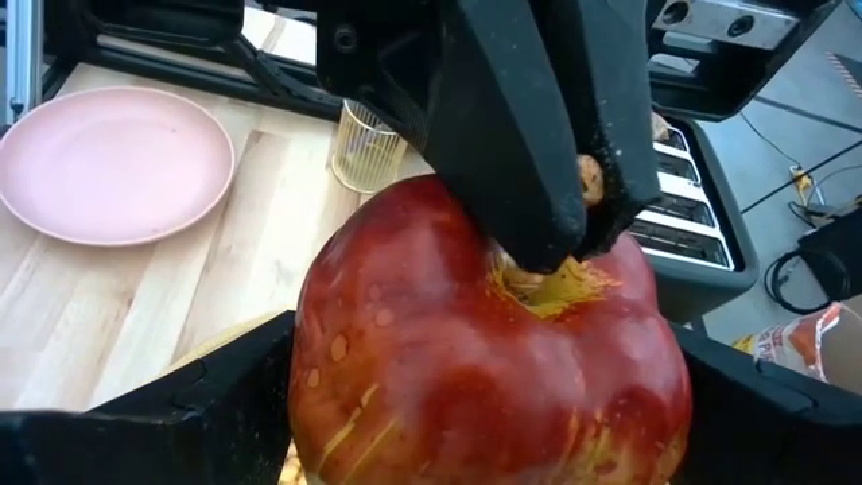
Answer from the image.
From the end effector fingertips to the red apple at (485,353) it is 49 mm.
